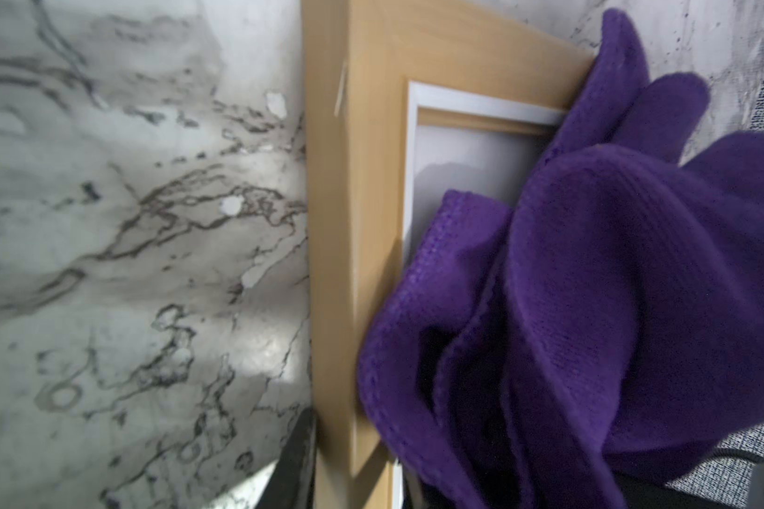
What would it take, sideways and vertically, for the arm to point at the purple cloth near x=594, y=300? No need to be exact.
right: 66 mm, up: 38 mm

